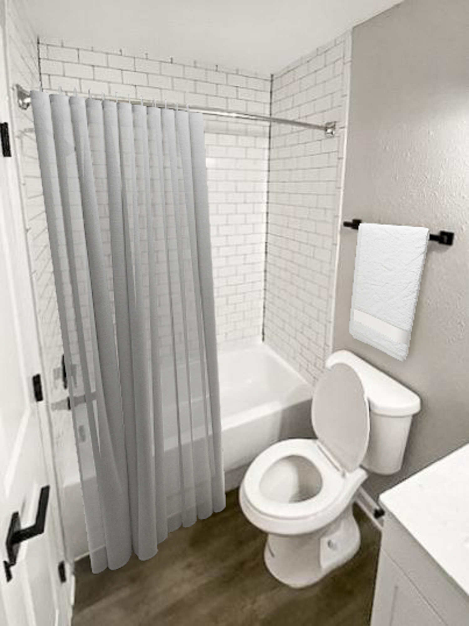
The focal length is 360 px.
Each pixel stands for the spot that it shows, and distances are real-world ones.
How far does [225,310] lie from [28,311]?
1662 mm

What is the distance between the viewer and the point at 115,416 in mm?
1423

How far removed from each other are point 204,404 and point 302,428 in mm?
889

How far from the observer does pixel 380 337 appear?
1.68 meters

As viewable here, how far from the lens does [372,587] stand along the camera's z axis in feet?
5.35

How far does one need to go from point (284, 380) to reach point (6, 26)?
2.26m

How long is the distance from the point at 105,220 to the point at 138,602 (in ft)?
5.31

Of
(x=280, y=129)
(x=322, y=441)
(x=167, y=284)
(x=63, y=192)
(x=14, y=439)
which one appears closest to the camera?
(x=14, y=439)

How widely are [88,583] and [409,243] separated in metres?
2.05

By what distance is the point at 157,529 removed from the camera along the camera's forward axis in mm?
1660

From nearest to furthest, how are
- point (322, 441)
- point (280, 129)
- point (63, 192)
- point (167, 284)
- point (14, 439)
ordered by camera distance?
point (14, 439) < point (63, 192) < point (167, 284) < point (322, 441) < point (280, 129)

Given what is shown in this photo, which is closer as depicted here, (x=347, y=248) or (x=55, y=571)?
(x=55, y=571)

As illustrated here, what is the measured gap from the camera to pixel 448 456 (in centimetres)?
118

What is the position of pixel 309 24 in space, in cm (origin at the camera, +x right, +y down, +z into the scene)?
(34, -132, 165)

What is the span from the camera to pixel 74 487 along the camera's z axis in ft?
5.22

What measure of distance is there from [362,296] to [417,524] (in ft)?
3.39

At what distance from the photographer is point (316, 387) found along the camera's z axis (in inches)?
73.5

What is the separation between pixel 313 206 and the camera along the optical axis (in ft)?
6.93

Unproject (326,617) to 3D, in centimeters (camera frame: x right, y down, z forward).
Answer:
(39, 129, 153)

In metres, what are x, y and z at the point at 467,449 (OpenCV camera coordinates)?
(0.79, 0.46, 1.22)

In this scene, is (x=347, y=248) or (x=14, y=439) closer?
(x=14, y=439)

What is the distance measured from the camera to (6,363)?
90 centimetres
